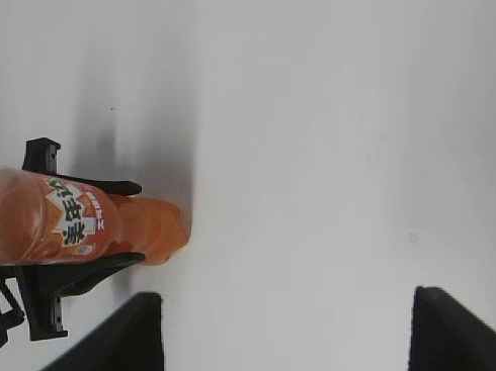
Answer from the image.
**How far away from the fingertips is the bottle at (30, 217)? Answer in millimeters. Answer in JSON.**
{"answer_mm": 238}

